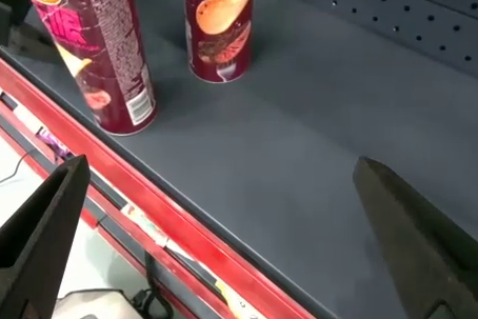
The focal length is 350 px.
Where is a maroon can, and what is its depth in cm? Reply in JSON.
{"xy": [217, 6], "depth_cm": 27.1}
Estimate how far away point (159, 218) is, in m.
0.322
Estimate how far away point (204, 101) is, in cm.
34.9
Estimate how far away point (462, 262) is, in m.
0.081
